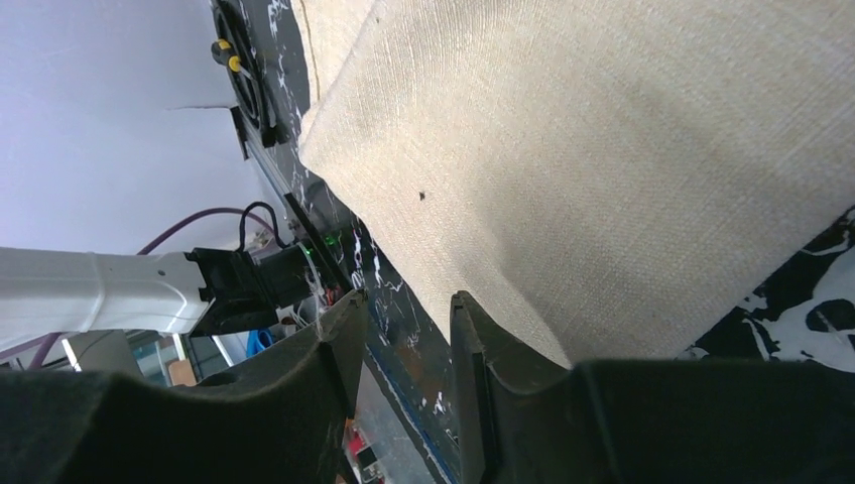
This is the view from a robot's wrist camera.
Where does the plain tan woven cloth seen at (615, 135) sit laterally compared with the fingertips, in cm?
Right: 5.4 cm.
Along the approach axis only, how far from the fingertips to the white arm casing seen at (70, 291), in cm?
10.2 cm.
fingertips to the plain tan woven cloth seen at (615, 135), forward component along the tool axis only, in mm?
6 mm.
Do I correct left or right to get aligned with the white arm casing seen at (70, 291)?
Left.
